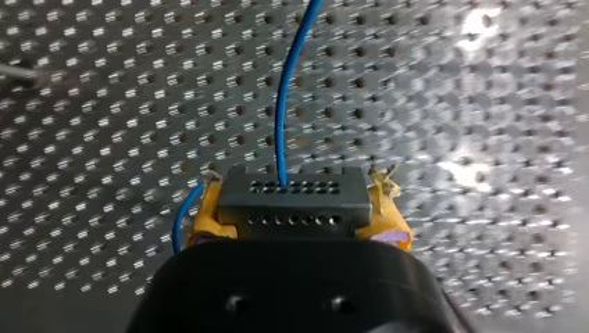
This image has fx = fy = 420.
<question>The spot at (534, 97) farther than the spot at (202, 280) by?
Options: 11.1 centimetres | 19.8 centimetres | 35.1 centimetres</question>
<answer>19.8 centimetres</answer>
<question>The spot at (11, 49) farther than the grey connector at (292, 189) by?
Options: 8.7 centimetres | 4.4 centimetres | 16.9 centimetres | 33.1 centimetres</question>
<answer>16.9 centimetres</answer>
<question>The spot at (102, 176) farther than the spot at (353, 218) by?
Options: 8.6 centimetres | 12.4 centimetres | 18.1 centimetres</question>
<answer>18.1 centimetres</answer>
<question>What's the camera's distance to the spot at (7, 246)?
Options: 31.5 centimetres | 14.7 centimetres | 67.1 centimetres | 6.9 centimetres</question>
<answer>31.5 centimetres</answer>
